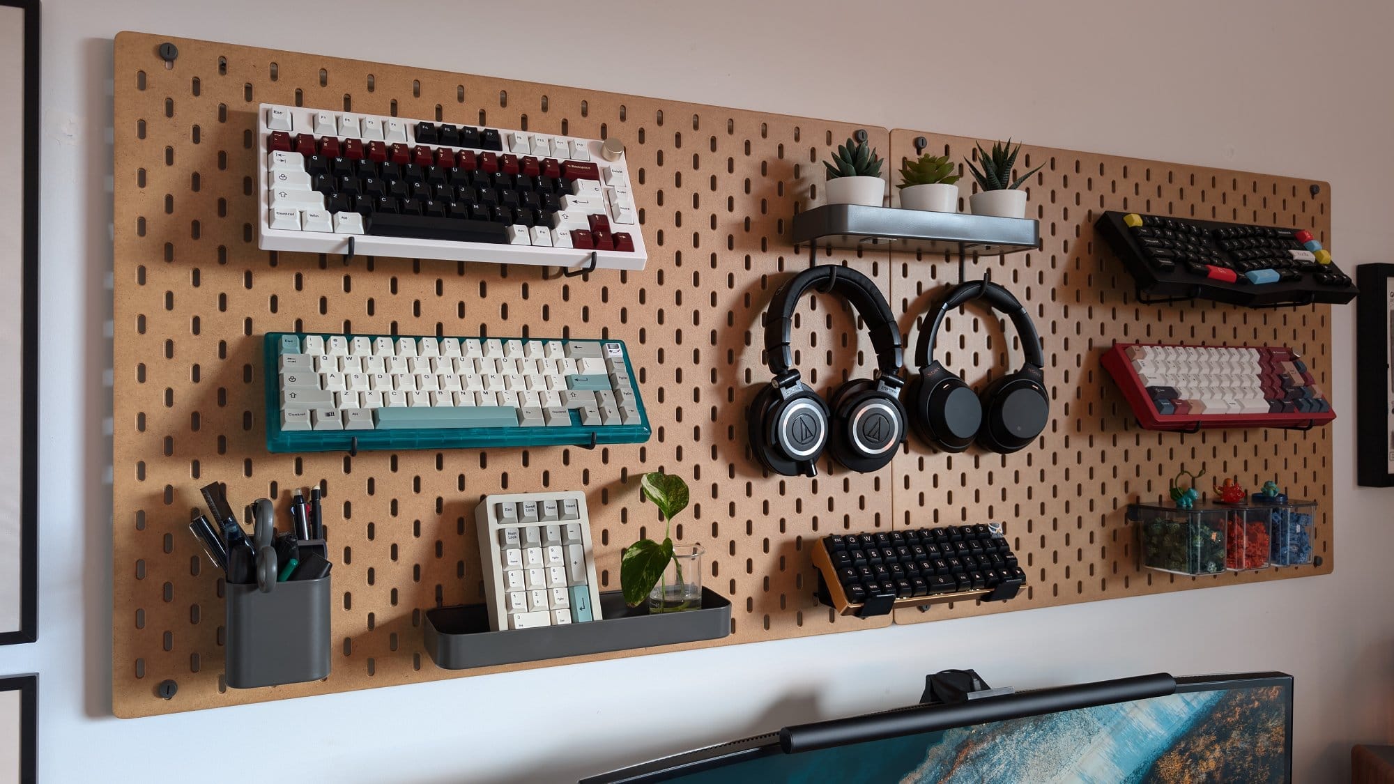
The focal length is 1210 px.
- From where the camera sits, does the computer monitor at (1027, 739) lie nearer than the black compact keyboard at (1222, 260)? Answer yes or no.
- Yes
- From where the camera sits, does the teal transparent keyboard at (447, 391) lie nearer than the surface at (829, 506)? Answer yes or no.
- Yes
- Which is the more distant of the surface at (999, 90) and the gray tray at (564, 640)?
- The surface at (999, 90) is the farther one.
